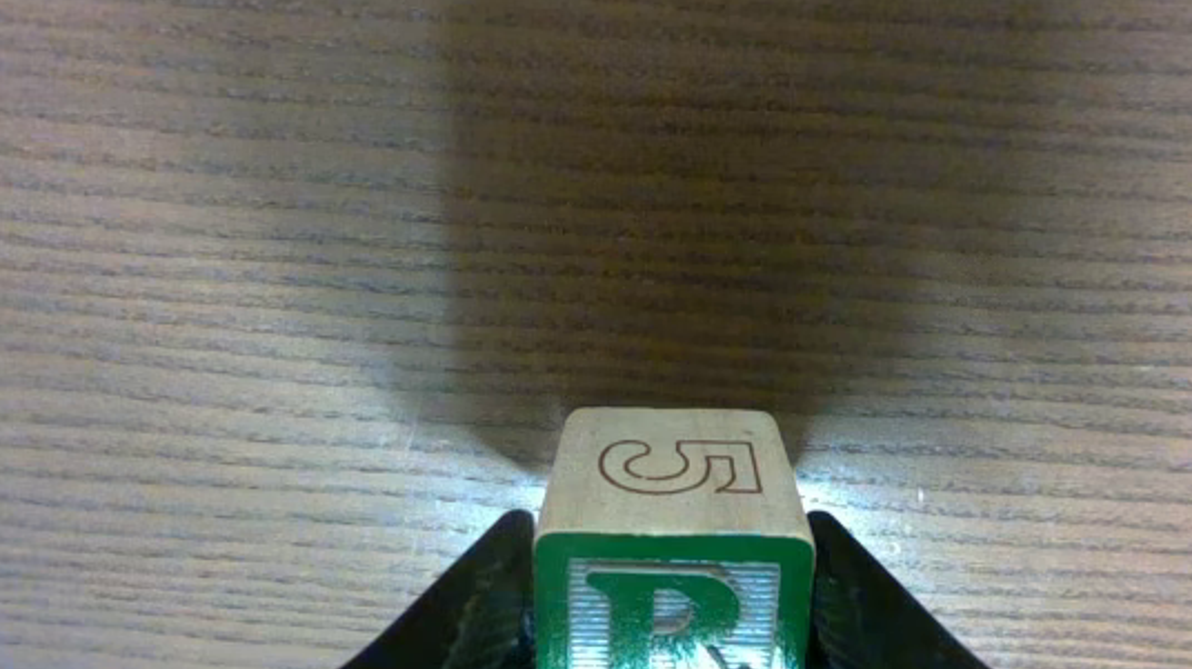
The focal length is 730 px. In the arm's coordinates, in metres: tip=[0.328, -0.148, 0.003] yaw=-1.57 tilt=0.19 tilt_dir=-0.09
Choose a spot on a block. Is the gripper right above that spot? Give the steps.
Block: at (677, 550)
Spot straight below the gripper: (652, 555)
Gap right in the picture ≈ 0.002 m
Gap up in the picture ≈ 0.014 m
Picture right, in the arm's axes = (cos(yaw), sin(yaw)) = (cos(-1.57), sin(-1.57)) = (0.001, -1.000)
Picture up, in the arm's axes = (-sin(yaw), cos(yaw)) = (1.000, 0.001)
Move = gap right × picture right + gap up × picture up = 0.002 × (0.001, -1.000) + 0.014 × (1.000, 0.001) = (0.014, -0.002) m
New position = tip + move = (0.328, -0.148) + (0.014, -0.002) = (0.342, -0.150) m
Distance to move = √(0.014² + (-0.002)²) = 0.014 m
Lined up (within 0.02 m)? 0.014 < 0.02, so yes
